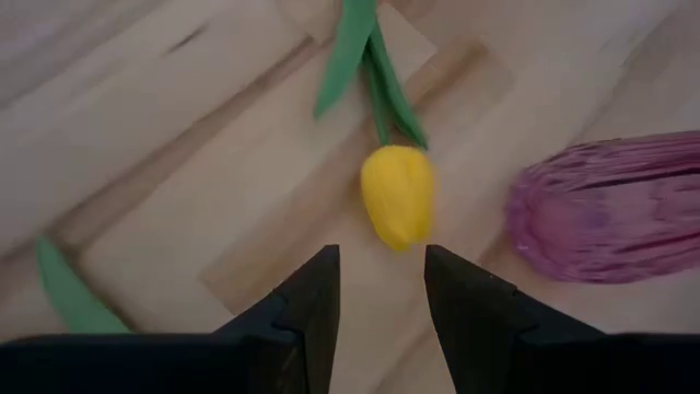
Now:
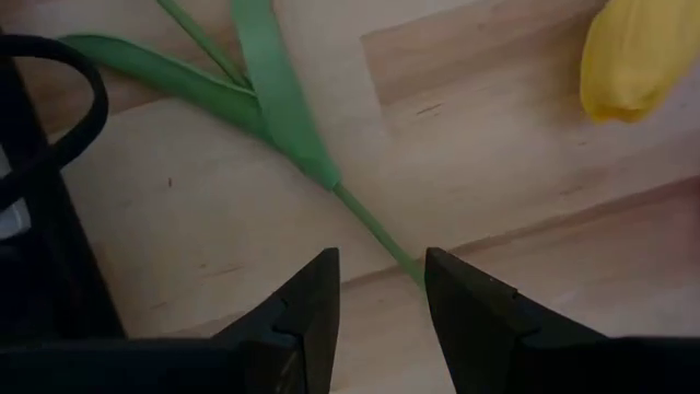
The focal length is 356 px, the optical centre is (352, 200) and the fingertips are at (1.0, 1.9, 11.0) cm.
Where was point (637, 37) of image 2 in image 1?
[388, 197]
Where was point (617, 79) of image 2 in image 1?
[393, 225]
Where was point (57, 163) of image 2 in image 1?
out of view
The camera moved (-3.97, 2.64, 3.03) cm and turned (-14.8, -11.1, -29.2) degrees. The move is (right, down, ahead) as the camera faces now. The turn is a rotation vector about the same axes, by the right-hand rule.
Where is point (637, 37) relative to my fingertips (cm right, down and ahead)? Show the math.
In image 1: (388, 197)
Lens distortion: small
With the camera's turn undone = (388, 197) rotated by (14.8, 11.1, 29.2) degrees = (480, 142)
Shift in x = 480 - 637 = -157 px
Pixels from centre = 480 - 352 = 128 px
Depth = (focal length · move right - pixels from centre · move ahead) / shift = (356 · (-3.97) - 128 · 3.03) / (-157) = (-1413.32 - 387.84) / (-157) = -1801.16 / (-157) = 11.5 cm
Right of the camera = (x - centre x) · depth / focal length = (637 - 352) · 11.5 / 356 = 9.2 cm
Down from the camera = (y - centre y) · depth / focal length = (37 - 200) · 11.5 / 356 = -5.3 cm
From the fingertips = (right, down, depth) - fingertips = (9.2, -5.3, 11.5) - (1.0, 1.9, 11.0) = (8.2, -7.2, 0.5) cm
Between the fingers? no
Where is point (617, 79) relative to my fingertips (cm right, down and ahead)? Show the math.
In image 1: (393, 225)
Lens distortion: small
With the camera's turn undone = (393, 225) rotated by (14.8, 11.1, 29.2) degrees = (468, 171)
Shift in x = 468 - 617 = -149 px
Pixels from centre = 468 - 352 = 116 px
Depth = (focal length · move right - pixels from centre · move ahead) / shift = (356 · (-3.97) - 116 · 3.03) / (-149) = (-1413.32 - 351.48) / (-149) = -1764.8 / (-149) = 11.8 cm
Right of the camera = (x - centre x) · depth / focal length = (617 - 352) · 11.8 / 356 = 8.8 cm
Down from the camera = (y - centre y) · depth / focal length = (79 - 200) · 11.8 / 356 = -4.0 cm
From the fingertips = (right, down, depth) - fingertips = (8.8, -4.0, 11.8) - (1.0, 1.9, 11.0) = (7.8, -5.9, 0.8) cm
Between the fingers? no
